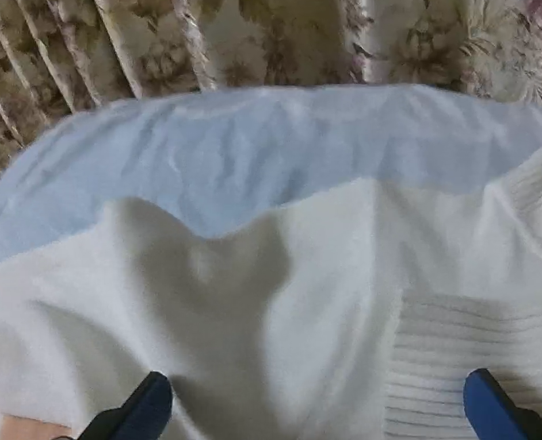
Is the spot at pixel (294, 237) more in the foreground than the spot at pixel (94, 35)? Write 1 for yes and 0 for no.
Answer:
1
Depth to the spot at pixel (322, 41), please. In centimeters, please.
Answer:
~49.1 cm
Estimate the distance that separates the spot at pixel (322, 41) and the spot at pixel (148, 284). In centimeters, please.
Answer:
~48.8 cm
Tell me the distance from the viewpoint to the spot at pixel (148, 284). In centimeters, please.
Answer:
~12.3 cm
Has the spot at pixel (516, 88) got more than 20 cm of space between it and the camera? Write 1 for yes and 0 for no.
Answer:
1
